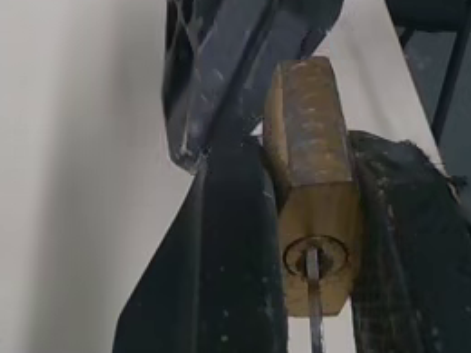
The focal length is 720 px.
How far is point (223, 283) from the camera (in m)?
0.067
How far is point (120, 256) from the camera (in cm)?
24.3
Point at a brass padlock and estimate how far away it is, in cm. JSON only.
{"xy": [314, 181], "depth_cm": 8.3}
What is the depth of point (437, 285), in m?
0.065
